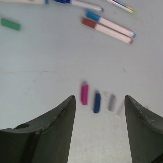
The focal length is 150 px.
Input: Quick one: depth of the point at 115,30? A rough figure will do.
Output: Estimated at 33 cm.
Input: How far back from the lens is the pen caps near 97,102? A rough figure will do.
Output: About 30 cm from the camera.
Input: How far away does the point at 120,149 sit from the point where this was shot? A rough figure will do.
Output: I'd estimate 32 cm.
